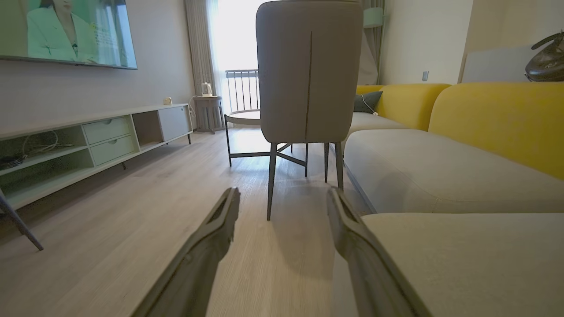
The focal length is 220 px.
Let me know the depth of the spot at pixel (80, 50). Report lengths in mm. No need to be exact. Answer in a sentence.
The z-distance from the camera to the spot at pixel (80, 50) is 1657 mm.
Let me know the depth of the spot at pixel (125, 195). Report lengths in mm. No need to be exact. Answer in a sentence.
The z-distance from the camera to the spot at pixel (125, 195) is 1447 mm.
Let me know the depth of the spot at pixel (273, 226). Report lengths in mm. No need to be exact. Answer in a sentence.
The z-distance from the camera to the spot at pixel (273, 226) is 1049 mm.
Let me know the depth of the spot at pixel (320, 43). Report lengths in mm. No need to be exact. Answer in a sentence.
The z-distance from the camera to the spot at pixel (320, 43) is 780 mm.
